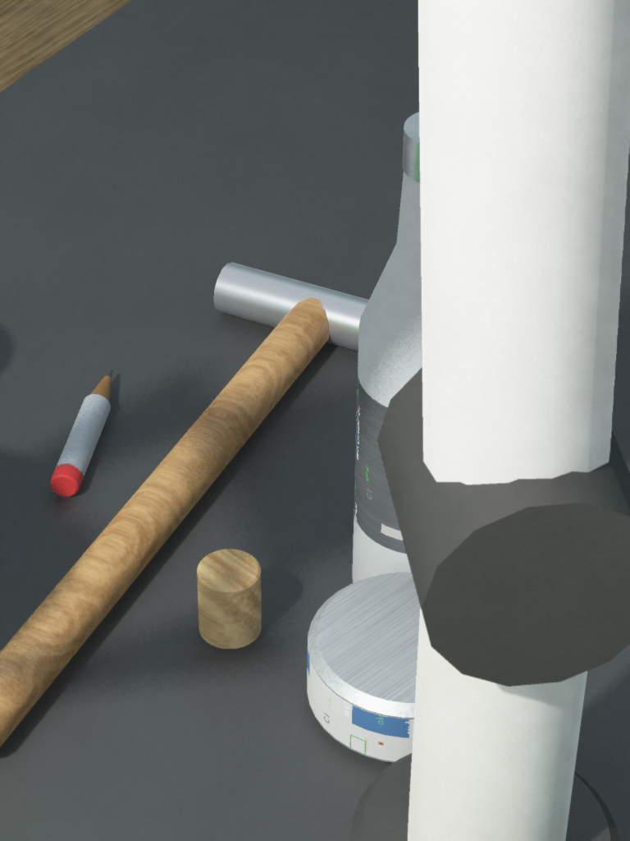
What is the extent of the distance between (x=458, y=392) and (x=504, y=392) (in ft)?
0.05

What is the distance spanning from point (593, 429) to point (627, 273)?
51.5 centimetres

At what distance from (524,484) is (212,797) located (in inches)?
10.35

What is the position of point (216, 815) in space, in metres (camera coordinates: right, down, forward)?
(-0.039, 0.156, 0.789)

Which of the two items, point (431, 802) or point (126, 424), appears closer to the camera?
point (431, 802)

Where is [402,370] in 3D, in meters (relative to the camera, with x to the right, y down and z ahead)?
(0.035, -0.020, 0.794)

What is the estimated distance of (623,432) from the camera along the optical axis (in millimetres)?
984

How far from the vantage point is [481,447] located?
0.59 m

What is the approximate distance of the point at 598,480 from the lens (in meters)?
0.60

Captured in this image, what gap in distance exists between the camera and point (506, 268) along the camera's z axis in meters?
0.55

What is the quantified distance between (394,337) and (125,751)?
20.2cm

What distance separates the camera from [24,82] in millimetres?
1259

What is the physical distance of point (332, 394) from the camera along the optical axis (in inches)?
39.61

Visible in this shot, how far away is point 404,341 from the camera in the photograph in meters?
0.79

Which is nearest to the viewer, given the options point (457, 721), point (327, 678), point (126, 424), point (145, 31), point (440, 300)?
point (440, 300)

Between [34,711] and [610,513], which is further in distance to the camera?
[34,711]

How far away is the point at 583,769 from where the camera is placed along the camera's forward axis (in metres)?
0.81

